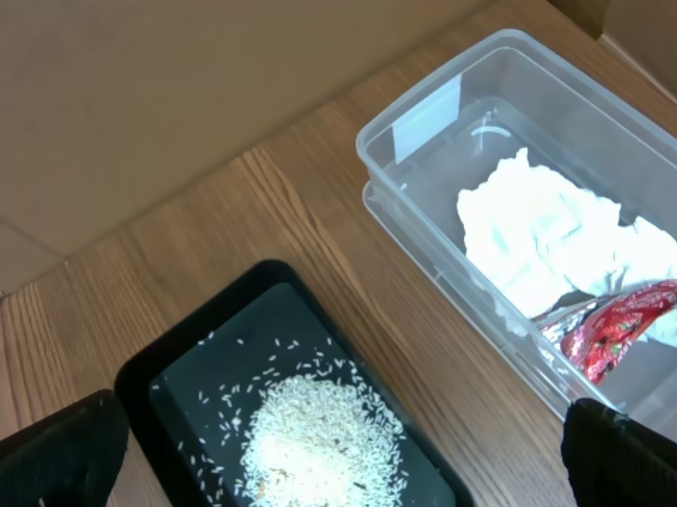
### What is the projected distance from the fingertips to the white napkin @ (x=557, y=231) along the approach direction, in metres?
0.311 m

### Would a 0.11 m advance of the TCP along its approach vector fall short of the red wrapper @ (x=621, y=323)? (yes/no)
yes

### Along the direction of approach, how far does the black tray @ (x=199, y=369) lie ahead of the tips, in metres?
0.261 m

### Should the TCP slide left or right to align with the white napkin @ (x=557, y=231)?
right

### The black tray @ (x=199, y=369) sits on which side of the fingers, left or right?
left

